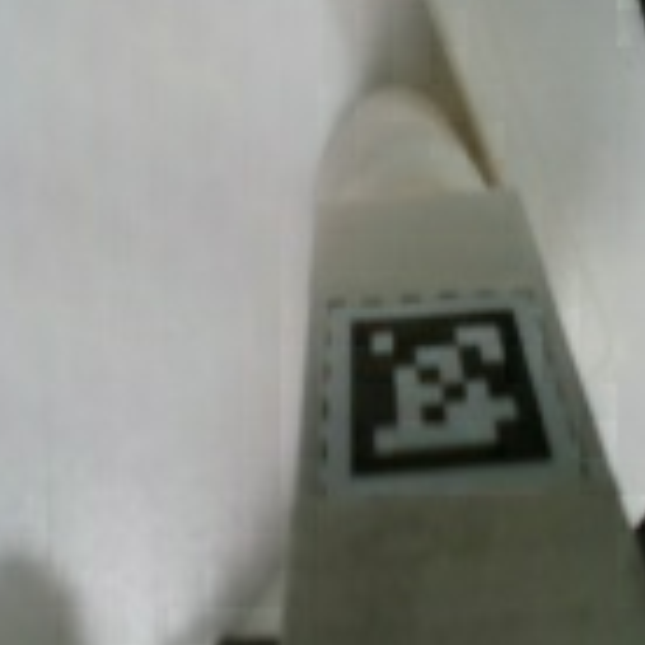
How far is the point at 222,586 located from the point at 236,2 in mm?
70

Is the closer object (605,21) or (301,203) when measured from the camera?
(605,21)

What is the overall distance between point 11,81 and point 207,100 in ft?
0.113

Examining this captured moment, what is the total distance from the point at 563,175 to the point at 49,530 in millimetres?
110

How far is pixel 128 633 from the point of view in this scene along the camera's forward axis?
164 mm

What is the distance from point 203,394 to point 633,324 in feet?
0.276

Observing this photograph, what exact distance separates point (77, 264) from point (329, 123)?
0.051 meters

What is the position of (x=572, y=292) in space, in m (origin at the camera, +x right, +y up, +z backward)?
(0.043, 0.003, -0.124)

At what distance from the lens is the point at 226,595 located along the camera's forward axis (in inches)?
6.42

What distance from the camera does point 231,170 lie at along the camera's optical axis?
145 mm

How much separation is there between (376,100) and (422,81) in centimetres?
1.0

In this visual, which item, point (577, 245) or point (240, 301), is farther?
point (240, 301)

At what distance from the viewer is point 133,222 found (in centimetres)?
14.6

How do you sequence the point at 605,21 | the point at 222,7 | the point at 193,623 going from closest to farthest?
the point at 605,21
the point at 222,7
the point at 193,623

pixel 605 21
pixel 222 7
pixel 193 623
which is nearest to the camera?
pixel 605 21

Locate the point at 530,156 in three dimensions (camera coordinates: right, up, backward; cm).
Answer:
(3.4, 1.5, -11.9)

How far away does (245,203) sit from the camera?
0.480 ft

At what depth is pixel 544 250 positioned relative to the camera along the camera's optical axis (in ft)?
0.404

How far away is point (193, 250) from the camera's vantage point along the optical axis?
14.8cm

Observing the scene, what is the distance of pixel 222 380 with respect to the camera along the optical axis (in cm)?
15.4

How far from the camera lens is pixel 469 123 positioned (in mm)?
134

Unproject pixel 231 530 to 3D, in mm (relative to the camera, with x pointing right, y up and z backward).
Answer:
(-19, -25, -160)

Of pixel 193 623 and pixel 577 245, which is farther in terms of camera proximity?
pixel 193 623
